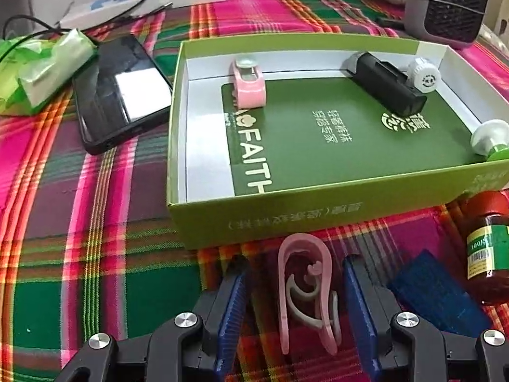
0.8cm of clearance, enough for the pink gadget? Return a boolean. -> false
